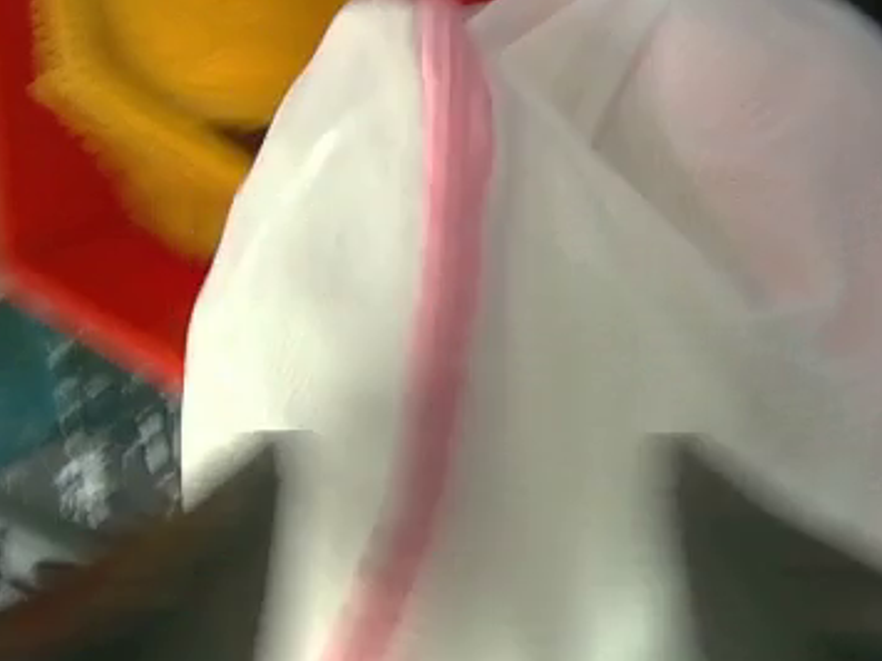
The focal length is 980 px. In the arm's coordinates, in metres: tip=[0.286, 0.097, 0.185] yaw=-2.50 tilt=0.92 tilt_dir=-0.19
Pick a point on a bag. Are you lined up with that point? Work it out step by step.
Bag: pixel (674, 289)
Spot straight below the gripper: (470, 450)
Error right in the image ≈ 0.017 m
Error up in the image ≈ 0.022 m
Image right, in the arm's axes = (cos(yaw), sin(yaw)) = (cos(-2.50), sin(-2.50)) = (-0.801, -0.598)
Image up, in the arm's axes = (-sin(yaw), cos(yaw)) = (0.598, -0.801)
Move = error right × image right + error up × image up = 0.017 × (-0.801, -0.598) + 0.022 × (0.598, -0.801) = (0.000, -0.028) m
Target = tip + move = (0.286, 0.097) + (0.000, -0.028) = (0.286, 0.069) m
Distance to move = √(0.000² + (-0.028)²) = 0.028 m
Lined up (within 0.02 m)? 0.028 ≥ 0.02, so no
